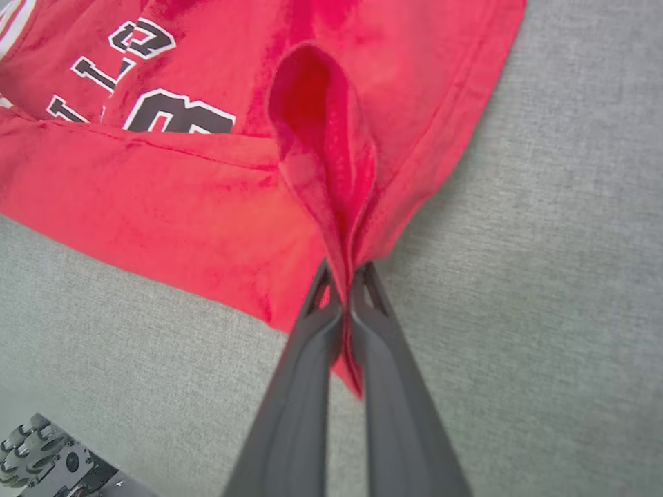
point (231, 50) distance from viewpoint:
19.8 centimeters
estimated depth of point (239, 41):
19.6 centimeters
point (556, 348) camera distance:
12.8 centimeters
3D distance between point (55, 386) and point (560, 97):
32.0 centimeters
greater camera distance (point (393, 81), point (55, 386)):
Point (55, 386)
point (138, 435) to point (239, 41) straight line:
23.3 centimeters
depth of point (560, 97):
14.1 centimeters
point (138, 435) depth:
18.9 centimeters
